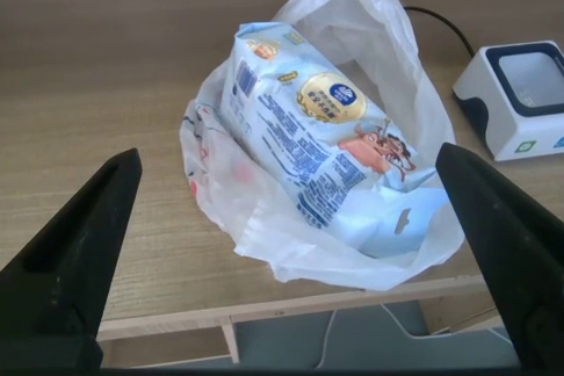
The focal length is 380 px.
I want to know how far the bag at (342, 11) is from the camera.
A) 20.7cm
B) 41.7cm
B)

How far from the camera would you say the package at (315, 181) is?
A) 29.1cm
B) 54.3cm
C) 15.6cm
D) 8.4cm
A)

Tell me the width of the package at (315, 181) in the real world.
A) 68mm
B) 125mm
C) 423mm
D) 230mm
D)

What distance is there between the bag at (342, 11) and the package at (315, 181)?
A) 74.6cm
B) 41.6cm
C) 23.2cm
C)

